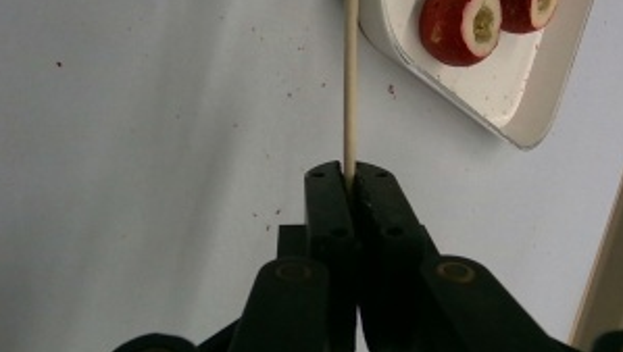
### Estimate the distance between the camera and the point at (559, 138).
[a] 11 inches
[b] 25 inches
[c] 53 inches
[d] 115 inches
a

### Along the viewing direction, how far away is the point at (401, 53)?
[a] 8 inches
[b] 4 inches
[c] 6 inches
c

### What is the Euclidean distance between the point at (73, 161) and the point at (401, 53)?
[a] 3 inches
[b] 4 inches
b

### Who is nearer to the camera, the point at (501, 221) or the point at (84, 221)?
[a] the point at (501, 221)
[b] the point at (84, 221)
b

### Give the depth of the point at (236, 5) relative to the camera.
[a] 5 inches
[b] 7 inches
a

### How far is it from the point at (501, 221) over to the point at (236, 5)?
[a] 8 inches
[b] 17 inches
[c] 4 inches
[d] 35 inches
a

